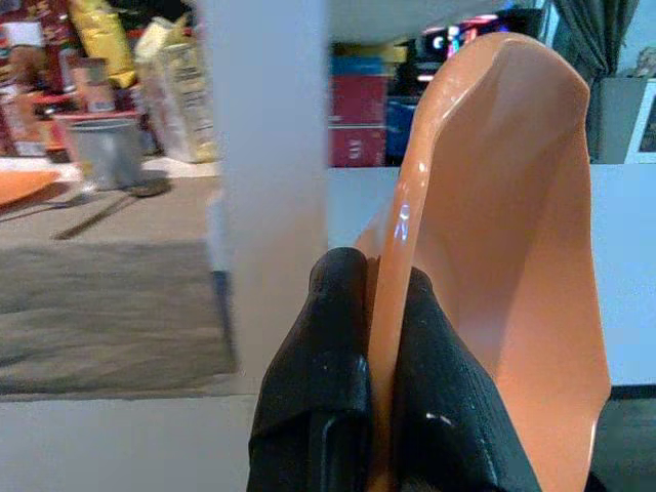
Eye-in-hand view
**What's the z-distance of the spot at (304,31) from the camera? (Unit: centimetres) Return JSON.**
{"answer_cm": 29.8}

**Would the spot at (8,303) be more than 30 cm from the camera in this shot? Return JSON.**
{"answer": true}

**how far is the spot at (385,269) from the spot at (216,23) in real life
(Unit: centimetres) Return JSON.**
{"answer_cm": 29.5}

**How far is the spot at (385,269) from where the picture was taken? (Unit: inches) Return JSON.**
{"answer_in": 2.7}

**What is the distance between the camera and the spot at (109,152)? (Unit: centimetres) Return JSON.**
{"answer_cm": 49.4}

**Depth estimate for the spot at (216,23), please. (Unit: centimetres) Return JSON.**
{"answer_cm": 29.6}

